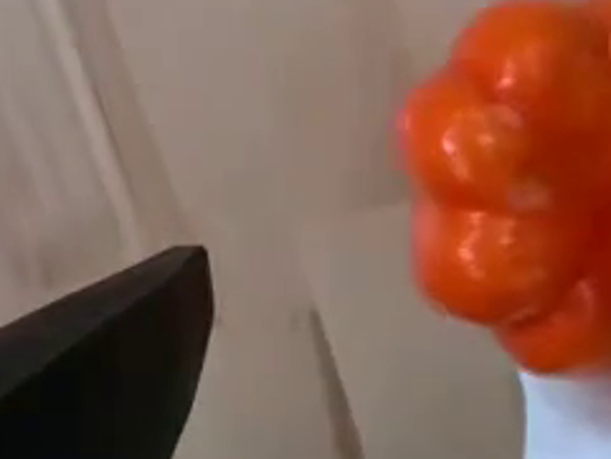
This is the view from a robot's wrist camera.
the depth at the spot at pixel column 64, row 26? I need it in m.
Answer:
0.232 m
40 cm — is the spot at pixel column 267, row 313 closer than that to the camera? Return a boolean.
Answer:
true
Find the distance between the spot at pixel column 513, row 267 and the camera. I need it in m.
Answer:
0.135 m
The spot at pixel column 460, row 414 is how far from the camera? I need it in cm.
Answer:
22.6 cm
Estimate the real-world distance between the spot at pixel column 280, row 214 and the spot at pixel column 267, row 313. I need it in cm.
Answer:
2.9 cm
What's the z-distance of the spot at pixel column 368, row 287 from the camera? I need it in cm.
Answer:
22.5 cm
